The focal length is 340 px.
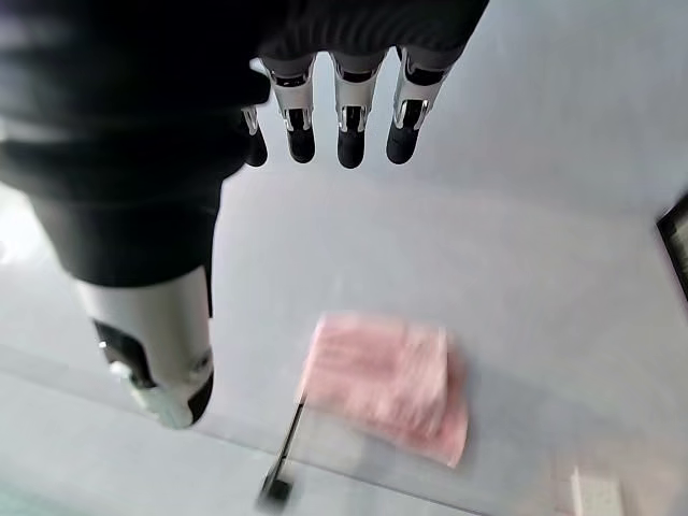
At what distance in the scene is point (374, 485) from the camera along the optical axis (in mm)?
673

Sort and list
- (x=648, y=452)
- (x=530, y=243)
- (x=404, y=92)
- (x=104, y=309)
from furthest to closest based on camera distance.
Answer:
(x=530, y=243), (x=648, y=452), (x=404, y=92), (x=104, y=309)

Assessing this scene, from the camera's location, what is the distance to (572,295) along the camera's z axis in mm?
898

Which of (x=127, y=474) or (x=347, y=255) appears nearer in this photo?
(x=127, y=474)

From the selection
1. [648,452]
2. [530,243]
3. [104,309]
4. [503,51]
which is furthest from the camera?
[530,243]

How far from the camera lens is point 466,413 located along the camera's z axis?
700 mm

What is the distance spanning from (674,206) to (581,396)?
0.648m

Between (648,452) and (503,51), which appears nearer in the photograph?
(648,452)

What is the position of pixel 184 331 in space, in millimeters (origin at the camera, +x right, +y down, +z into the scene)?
(-30, 12, 72)

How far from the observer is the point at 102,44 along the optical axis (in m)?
0.039

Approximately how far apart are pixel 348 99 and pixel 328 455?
28.69 inches

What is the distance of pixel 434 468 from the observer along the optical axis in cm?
68.4

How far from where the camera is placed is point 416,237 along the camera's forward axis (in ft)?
3.500

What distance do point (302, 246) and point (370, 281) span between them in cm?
25.4

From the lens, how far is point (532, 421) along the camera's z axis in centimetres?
72.2

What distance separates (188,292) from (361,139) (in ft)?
0.410

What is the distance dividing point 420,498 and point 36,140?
787mm

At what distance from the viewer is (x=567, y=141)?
0.916 m

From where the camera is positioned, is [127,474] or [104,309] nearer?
[104,309]

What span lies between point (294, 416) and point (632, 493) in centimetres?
67.5

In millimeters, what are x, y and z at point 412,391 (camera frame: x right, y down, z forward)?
(180, 249, 717)

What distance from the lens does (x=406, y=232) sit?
1084mm

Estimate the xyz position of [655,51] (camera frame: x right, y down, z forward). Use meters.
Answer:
(0.713, -0.485, 0.718)
